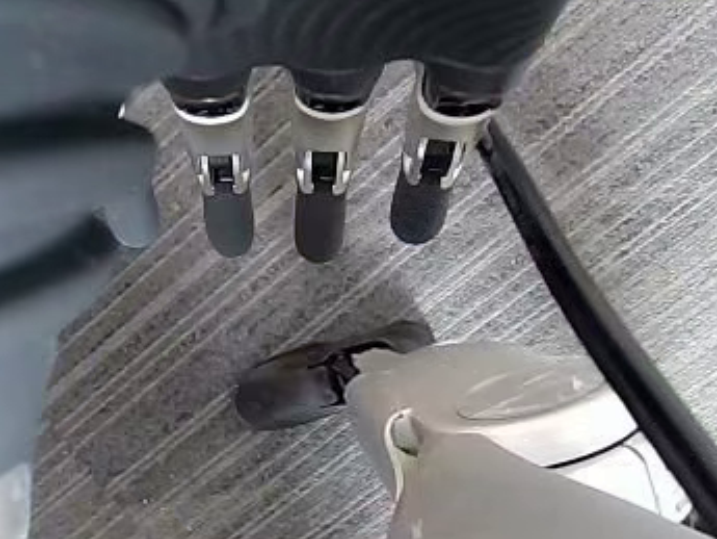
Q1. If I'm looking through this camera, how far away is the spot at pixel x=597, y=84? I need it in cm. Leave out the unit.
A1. 55.0

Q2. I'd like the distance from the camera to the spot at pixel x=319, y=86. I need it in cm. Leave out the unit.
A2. 15.1

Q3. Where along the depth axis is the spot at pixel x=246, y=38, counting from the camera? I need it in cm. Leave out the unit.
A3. 8.4

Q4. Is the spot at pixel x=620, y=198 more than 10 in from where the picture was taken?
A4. yes

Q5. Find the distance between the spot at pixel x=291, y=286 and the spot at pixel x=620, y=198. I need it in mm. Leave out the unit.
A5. 265

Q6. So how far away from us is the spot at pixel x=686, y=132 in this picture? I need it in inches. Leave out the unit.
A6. 21.8

